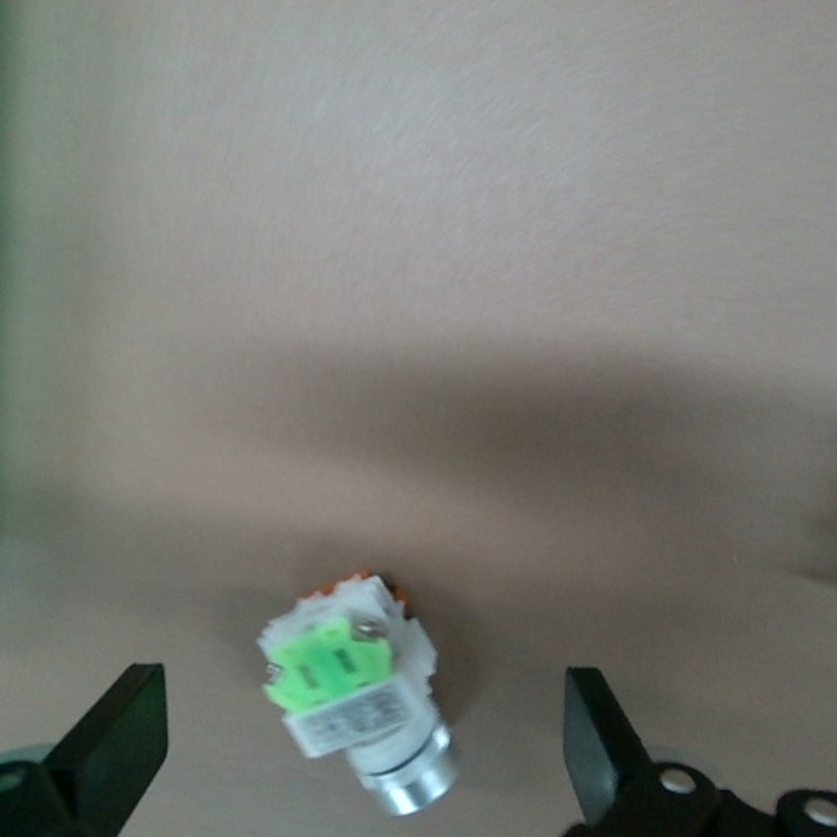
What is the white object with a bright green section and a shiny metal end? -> It looks like an electrical panel switch or push button with a contact block.
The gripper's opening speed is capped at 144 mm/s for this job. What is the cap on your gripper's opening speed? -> 144 mm/s
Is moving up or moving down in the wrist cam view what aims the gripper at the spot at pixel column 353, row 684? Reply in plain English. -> Down from the camera's view.
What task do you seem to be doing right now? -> I seem to be moving my open gripper in to pick up the small part lying on the surface.
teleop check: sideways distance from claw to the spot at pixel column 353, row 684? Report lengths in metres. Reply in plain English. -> That's 0.005 metres left.
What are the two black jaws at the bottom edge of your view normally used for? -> They are normally used for gripping and holding objects.
